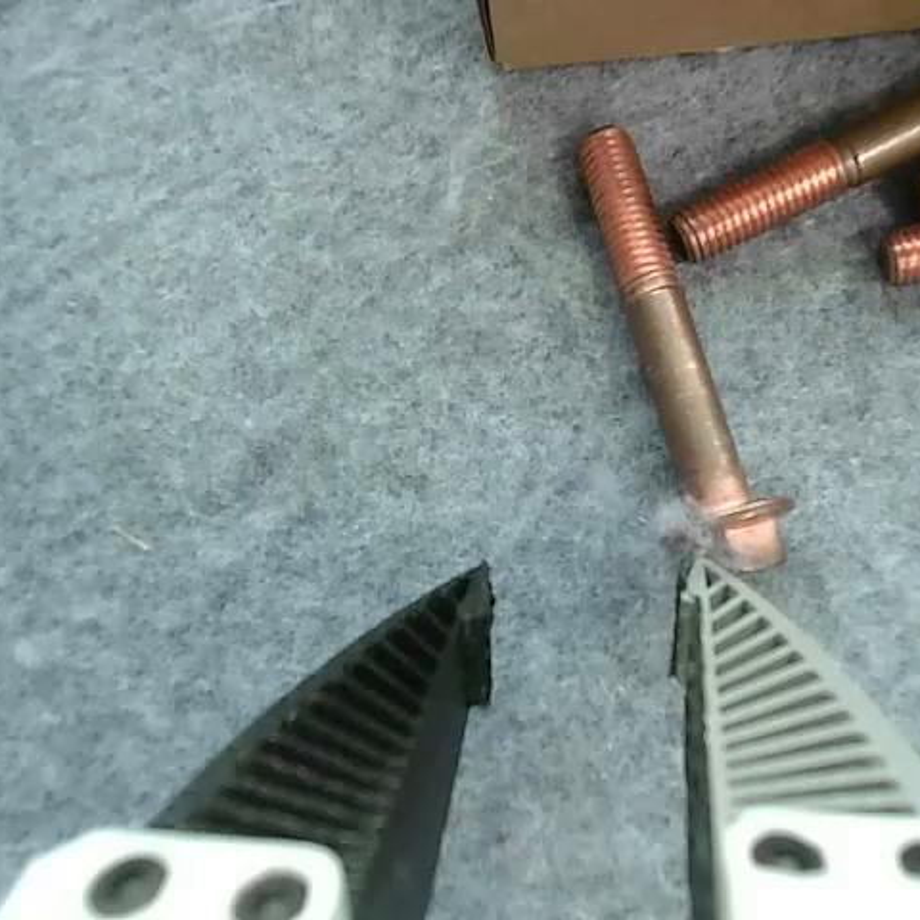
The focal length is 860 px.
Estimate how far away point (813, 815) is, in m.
0.08
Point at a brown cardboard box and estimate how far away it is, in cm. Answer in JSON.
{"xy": [531, 33], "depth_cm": 13.9}
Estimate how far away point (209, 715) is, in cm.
13.8
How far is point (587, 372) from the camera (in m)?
0.14
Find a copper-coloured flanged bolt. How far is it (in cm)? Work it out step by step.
Pixel: (677, 372)
Edges: (584, 144), (768, 566)
Apparent size = √((768 − 584)² + (566 − 144)²) = 460 px
Physical size ≈ 7.4 cm
Depth = focal length × physical size ÷ apparent size = 860 × 7.4 ÷ 460 = 13.8 cm
